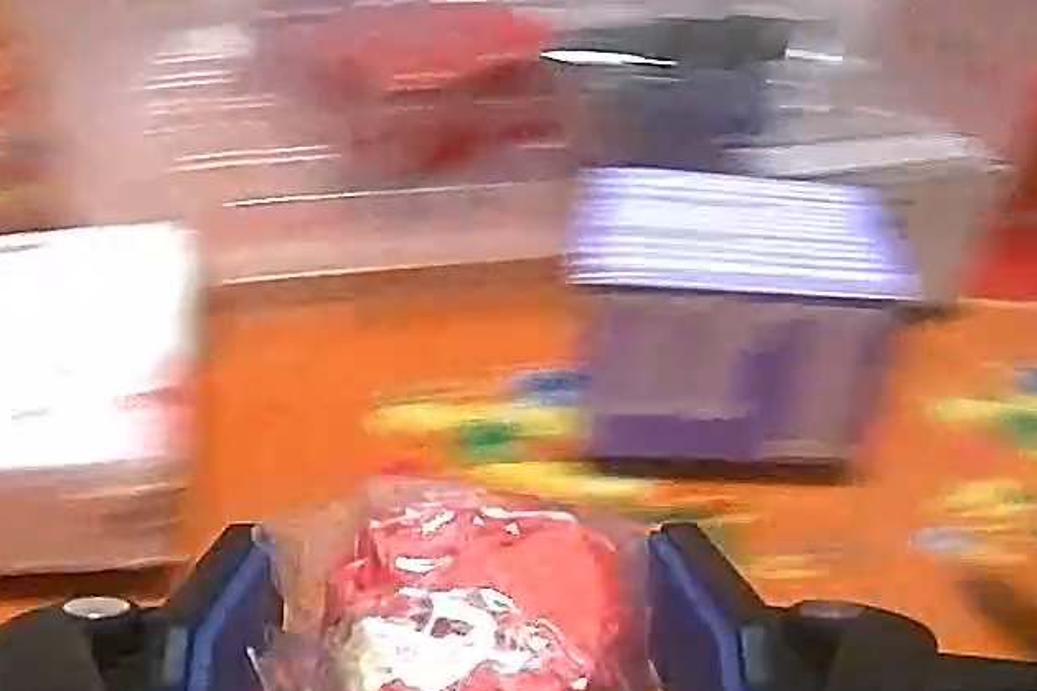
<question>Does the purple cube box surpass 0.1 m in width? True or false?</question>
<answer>False.</answer>
